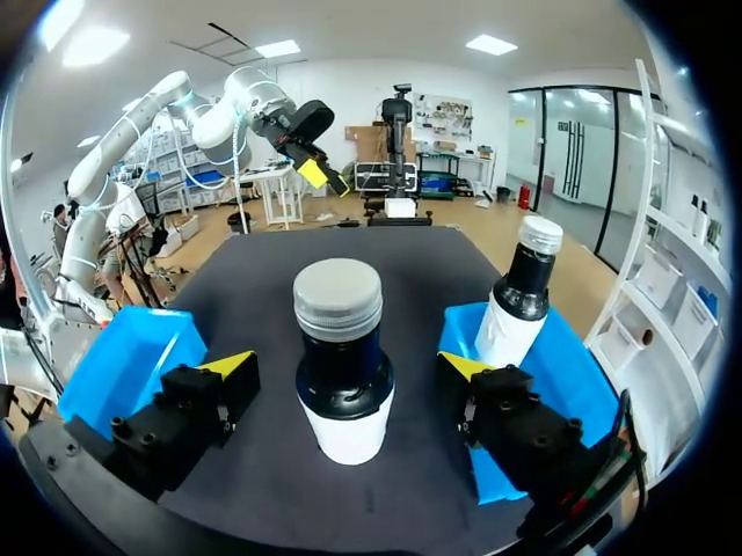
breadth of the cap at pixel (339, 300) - 3.7 cm
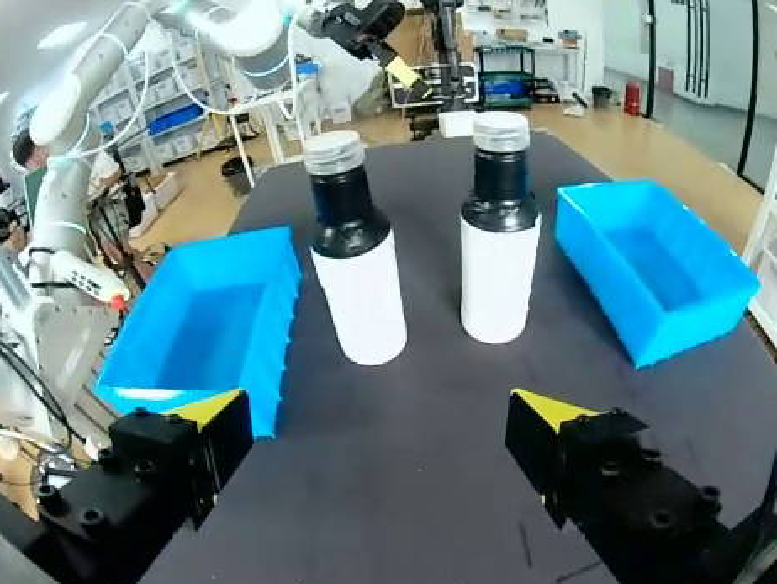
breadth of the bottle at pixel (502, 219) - 5.9 cm
